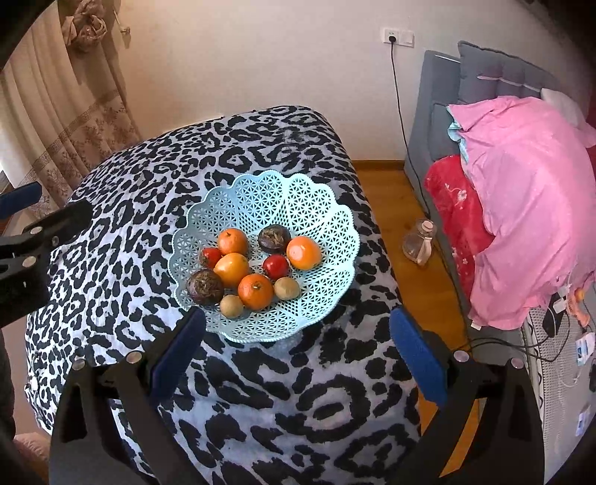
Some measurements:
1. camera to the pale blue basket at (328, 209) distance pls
Around 280 millimeters.
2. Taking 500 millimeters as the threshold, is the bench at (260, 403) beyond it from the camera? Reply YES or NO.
NO.
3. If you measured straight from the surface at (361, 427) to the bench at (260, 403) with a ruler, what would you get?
Around 106 millimeters.
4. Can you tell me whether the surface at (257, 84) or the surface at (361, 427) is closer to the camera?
The surface at (361, 427).
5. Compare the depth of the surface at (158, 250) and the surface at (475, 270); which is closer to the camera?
The surface at (158, 250).
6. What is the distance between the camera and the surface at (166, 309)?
Around 260 millimeters.
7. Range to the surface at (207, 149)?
Around 439 millimeters.
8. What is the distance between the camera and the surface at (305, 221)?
Around 303 millimeters.
